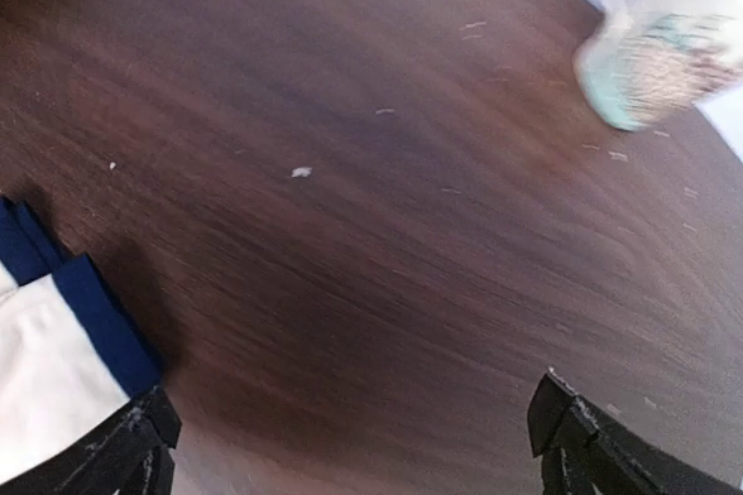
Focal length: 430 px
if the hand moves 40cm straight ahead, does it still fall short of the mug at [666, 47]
Nope.
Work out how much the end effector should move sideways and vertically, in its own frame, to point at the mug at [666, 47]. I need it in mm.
Right 188mm, up 85mm.
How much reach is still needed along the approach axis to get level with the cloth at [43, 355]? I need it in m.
0.017m.
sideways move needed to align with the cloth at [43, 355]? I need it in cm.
Left 10.5cm.
